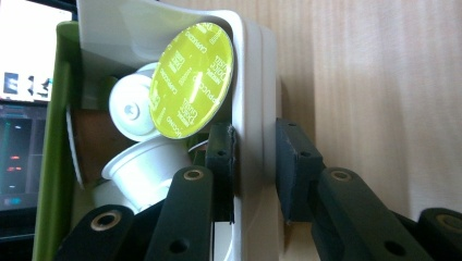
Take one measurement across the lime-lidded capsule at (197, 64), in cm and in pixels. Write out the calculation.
True size: about 4.7 cm
Endpoints: (167, 137), (215, 23)
Size in pixels = sqrt((215 - 167)^2 + (137 - 23)^2) = 124 px
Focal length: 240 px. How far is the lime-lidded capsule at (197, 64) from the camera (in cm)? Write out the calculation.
Depth = focal length * true size / size in pixels = 240 * 4.7 / 124 = 9.1 cm
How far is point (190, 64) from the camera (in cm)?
9.3
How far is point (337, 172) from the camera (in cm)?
7.1
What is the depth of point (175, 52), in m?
0.10
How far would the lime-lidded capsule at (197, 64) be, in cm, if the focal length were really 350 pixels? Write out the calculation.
Depth = focal length * true size / size in pixels = 350 * 4.7 / 124 = 13.3 cm
